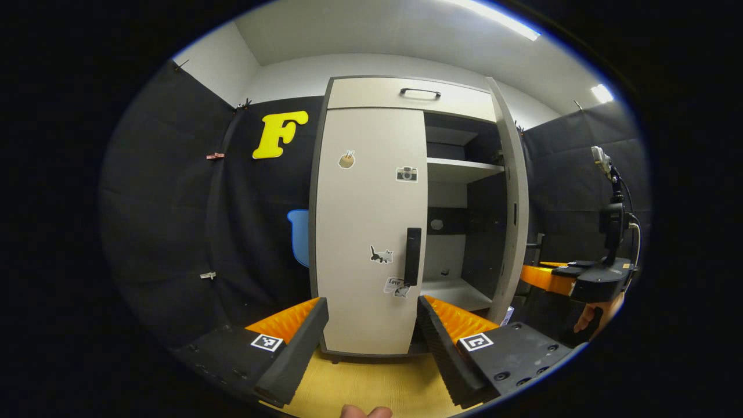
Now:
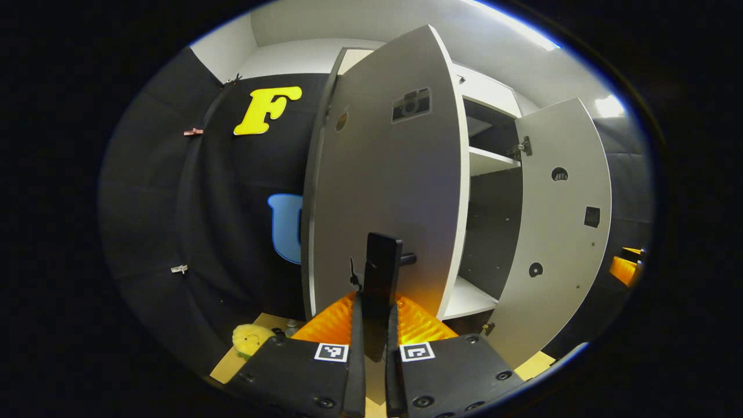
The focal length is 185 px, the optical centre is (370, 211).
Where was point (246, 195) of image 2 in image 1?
[268, 211]
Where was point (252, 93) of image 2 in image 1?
[263, 118]
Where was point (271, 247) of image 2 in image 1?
[292, 258]
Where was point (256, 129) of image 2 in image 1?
[272, 153]
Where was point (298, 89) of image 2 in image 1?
[305, 113]
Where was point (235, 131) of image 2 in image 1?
[254, 155]
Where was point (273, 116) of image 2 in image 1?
[285, 140]
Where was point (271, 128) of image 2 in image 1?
[285, 152]
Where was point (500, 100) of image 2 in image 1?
[478, 108]
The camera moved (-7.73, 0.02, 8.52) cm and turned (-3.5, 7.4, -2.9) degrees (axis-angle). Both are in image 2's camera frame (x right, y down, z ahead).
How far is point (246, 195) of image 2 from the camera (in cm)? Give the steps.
Match in image 1: (268, 211)
Lens distortion: too large to triangulate
Depth by eye: about 63.2 cm
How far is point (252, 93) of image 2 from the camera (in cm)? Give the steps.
Match in image 1: (263, 118)
Lens distortion: too large to triangulate
Depth by eye: about 59.2 cm
